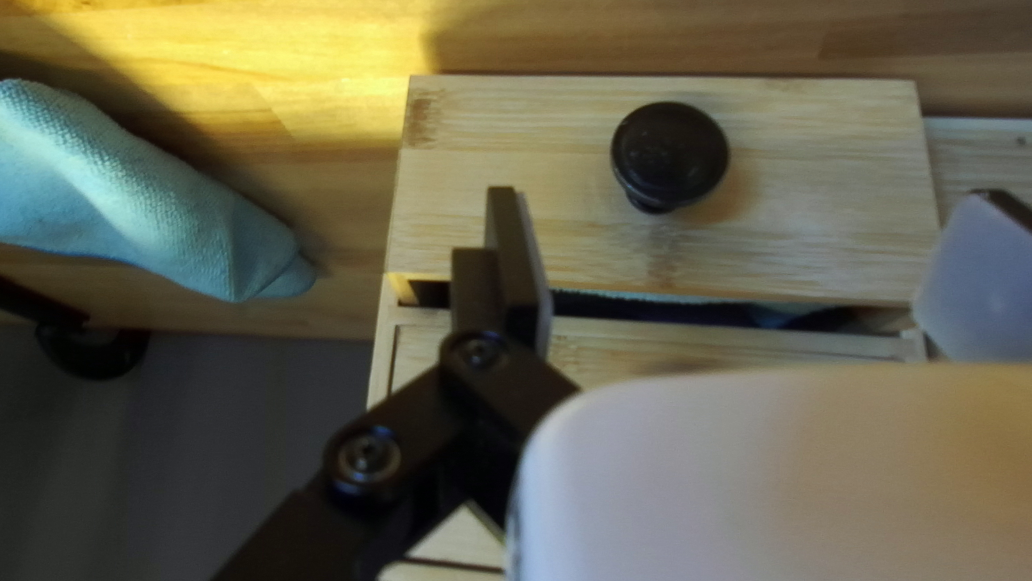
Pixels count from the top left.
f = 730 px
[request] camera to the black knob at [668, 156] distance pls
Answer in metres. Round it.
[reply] 0.19 metres.
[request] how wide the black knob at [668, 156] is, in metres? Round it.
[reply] 0.03 metres.
